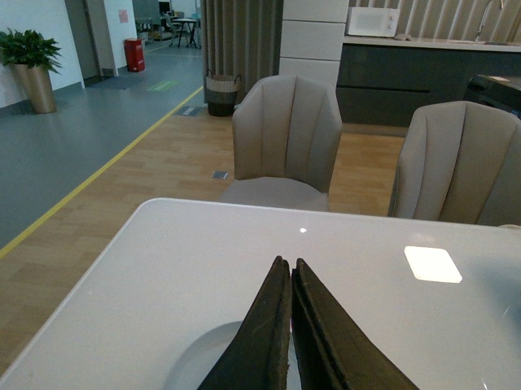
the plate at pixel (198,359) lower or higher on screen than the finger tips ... lower
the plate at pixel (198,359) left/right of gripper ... left
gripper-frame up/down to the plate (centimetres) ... down 33
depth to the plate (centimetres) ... 43
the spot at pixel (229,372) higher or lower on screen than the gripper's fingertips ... lower
